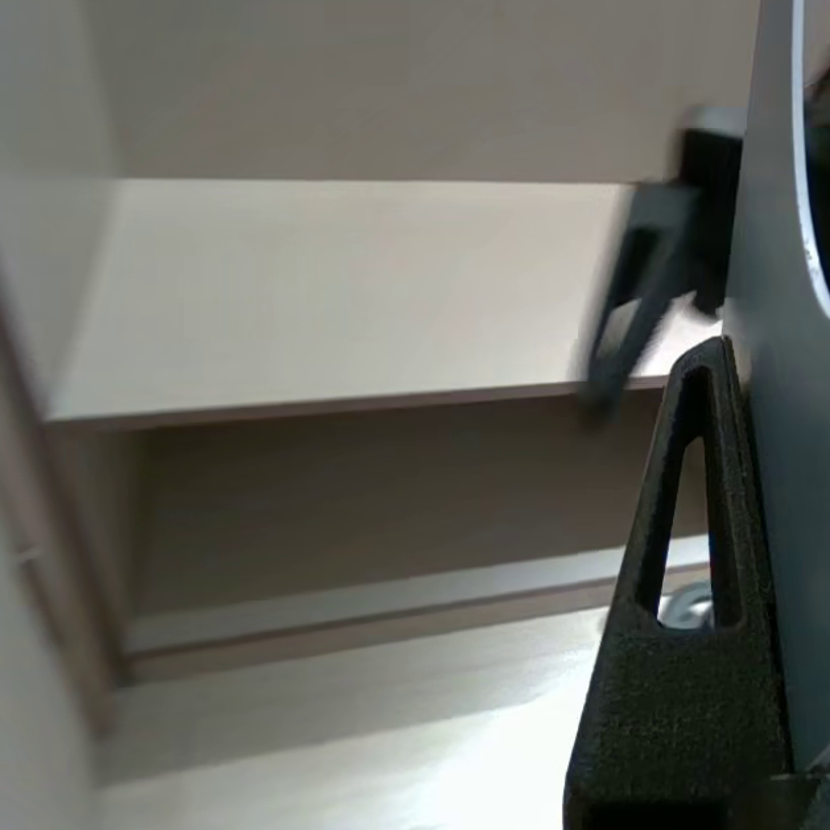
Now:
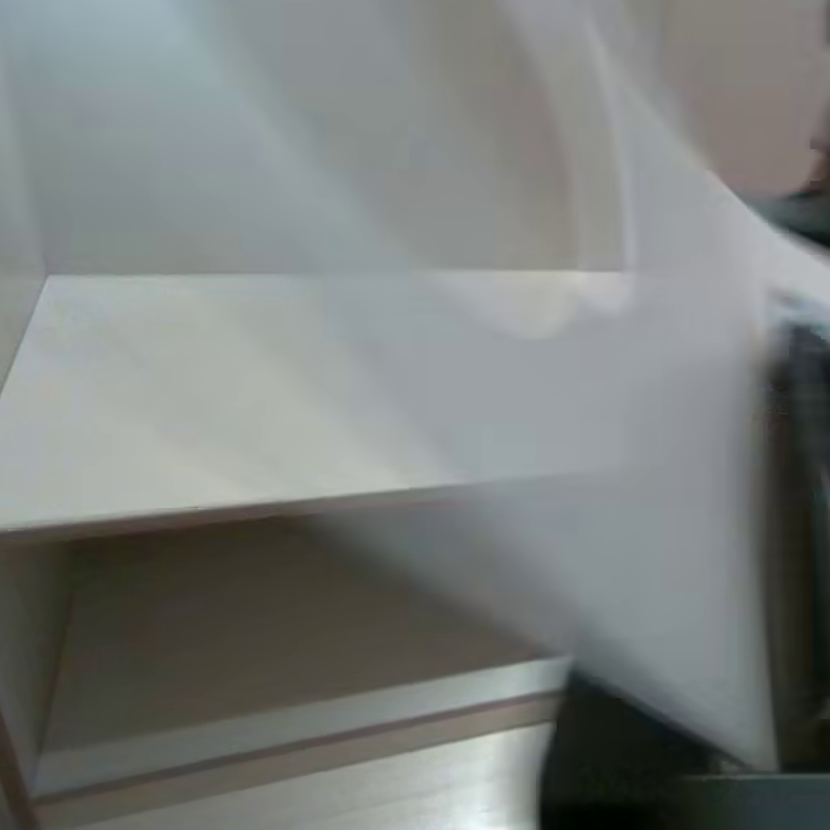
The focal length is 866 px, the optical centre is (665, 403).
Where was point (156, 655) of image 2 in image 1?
[230, 535]
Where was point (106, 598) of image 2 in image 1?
[183, 483]
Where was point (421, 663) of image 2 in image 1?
[469, 552]
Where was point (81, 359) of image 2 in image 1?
[158, 261]
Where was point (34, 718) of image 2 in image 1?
[128, 585]
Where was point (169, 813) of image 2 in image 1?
[247, 673]
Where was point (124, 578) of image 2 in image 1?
[198, 465]
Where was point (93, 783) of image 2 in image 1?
[181, 643]
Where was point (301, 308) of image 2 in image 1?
[358, 216]
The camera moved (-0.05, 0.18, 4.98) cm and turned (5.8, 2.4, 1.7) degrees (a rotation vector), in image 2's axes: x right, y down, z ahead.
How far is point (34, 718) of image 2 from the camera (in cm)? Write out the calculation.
Same point in image 1: (128, 585)
Lens distortion: too large to triangulate
Estimated depth ~ 86.2 cm
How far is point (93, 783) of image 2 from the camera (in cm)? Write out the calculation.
Same point in image 1: (181, 643)
Lens distortion: too large to triangulate
Estimated depth ~ 85.4 cm
